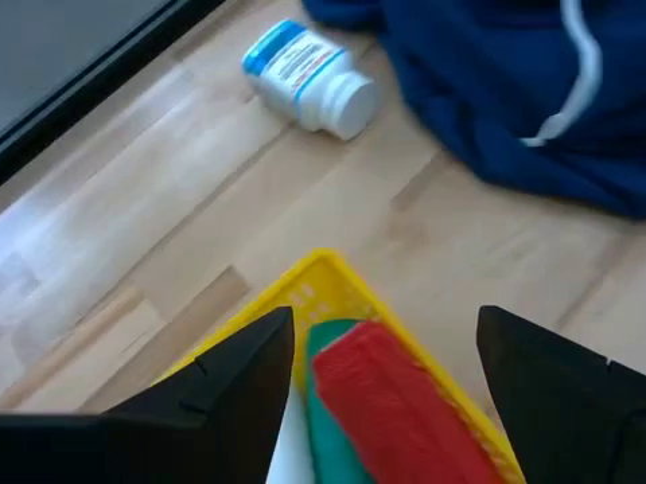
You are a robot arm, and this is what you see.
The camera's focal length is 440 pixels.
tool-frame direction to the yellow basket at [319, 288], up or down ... down
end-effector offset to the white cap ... left 9 millimeters, up 51 millimeters, forward 177 millimeters
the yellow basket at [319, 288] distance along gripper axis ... 99 millimeters
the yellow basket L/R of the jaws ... left
